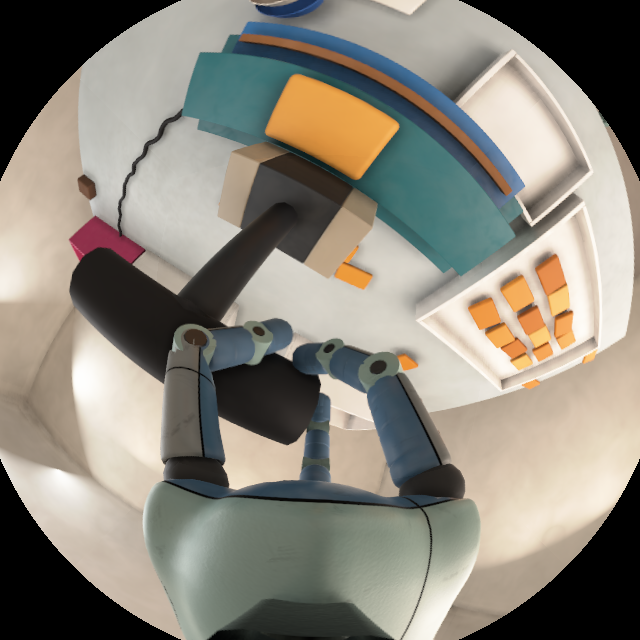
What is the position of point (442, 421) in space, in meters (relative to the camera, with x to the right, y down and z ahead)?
(1.390, 1.151, 1.911)

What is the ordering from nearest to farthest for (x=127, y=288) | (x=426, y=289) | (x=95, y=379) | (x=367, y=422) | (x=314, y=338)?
(x=127, y=288), (x=426, y=289), (x=314, y=338), (x=367, y=422), (x=95, y=379)

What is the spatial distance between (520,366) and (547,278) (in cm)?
44.6

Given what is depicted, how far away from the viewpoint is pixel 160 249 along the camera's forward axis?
0.681m

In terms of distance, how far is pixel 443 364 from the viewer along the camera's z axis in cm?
72.9

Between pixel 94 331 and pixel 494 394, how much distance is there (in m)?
3.419

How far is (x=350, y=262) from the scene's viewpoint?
510mm

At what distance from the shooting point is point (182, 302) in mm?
102

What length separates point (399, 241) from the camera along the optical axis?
42.0cm

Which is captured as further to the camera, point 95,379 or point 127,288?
point 95,379

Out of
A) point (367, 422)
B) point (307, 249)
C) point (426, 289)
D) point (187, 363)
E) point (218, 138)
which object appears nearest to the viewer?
point (187, 363)

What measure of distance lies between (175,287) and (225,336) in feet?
2.800

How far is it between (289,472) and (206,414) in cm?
231.0

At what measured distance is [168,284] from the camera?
2.310 feet

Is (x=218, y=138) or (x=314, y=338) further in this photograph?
(x=314, y=338)

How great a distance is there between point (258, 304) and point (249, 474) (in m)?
1.807

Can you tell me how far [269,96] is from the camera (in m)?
0.152

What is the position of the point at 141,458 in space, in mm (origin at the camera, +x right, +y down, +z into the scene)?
(-1659, 1287, 1137)

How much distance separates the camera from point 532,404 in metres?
1.045

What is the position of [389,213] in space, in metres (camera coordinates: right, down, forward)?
(0.122, -0.188, 0.324)

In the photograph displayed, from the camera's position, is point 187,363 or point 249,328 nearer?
point 187,363

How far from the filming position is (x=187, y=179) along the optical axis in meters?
0.407

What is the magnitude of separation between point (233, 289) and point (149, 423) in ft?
7.196
